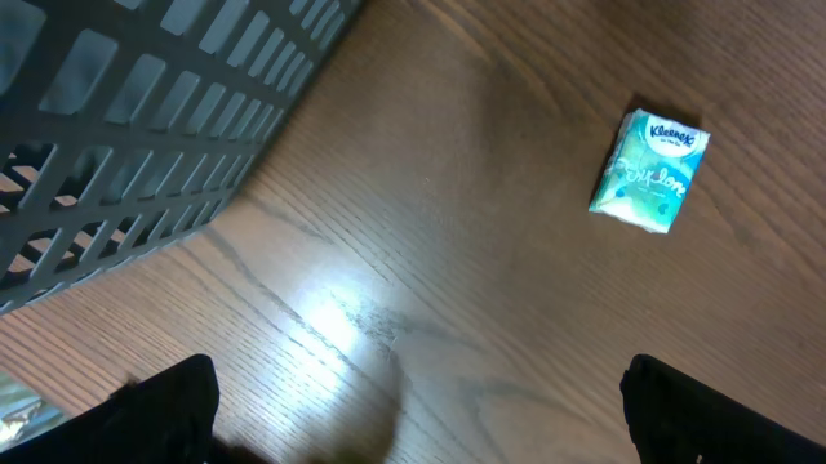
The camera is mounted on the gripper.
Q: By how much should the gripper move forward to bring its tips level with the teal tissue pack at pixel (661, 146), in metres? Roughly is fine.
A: 0.21 metres.
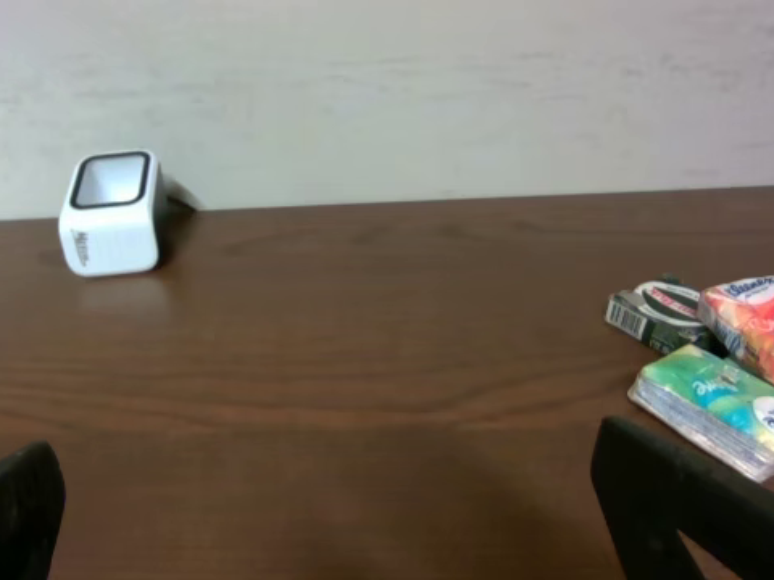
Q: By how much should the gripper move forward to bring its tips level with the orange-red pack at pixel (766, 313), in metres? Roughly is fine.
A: 0.20 metres.
